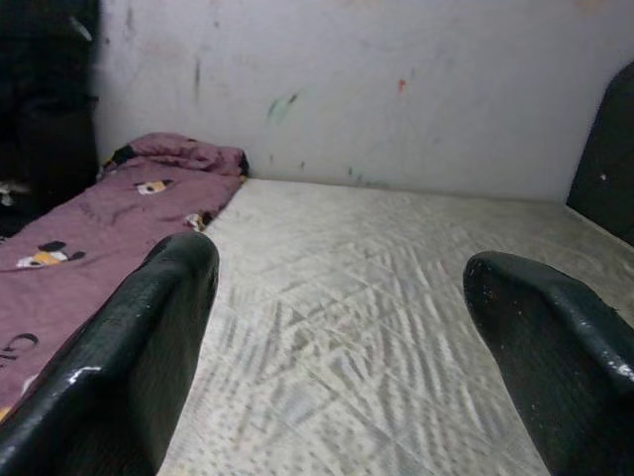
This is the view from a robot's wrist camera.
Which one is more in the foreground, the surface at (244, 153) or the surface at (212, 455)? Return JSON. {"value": "surface at (212, 455)"}
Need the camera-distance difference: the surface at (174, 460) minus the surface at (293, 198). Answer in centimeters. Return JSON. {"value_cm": -89.0}
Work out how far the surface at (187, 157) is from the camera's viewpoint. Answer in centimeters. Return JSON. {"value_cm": 146.8}
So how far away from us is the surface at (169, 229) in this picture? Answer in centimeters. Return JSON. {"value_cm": 104.1}
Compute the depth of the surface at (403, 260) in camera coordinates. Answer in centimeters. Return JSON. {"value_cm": 104.1}
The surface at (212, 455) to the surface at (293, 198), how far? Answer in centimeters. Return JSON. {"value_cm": 97.2}
